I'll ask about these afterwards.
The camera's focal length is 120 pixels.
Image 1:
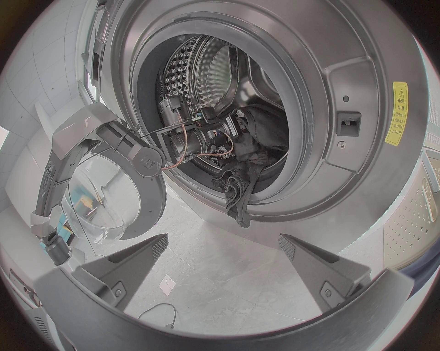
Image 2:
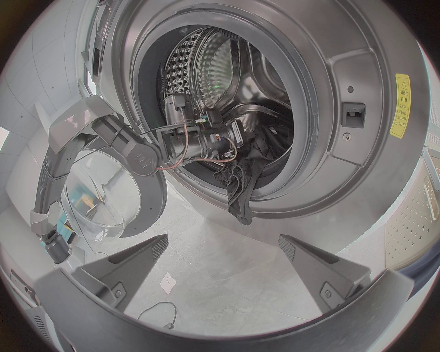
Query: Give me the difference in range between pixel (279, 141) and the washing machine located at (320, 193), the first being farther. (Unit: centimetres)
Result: 14.7 centimeters.
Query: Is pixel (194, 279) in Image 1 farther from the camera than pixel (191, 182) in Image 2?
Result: Yes.
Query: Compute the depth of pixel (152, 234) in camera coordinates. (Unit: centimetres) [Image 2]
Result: 68.8 centimeters.
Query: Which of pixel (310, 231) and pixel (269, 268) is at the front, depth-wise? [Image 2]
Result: Pixel (310, 231).
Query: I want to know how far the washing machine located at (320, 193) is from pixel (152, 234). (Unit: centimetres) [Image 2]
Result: 89.7 centimeters.
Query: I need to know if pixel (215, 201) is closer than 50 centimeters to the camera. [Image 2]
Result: Yes.
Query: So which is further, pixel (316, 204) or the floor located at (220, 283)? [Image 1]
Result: The floor located at (220, 283).
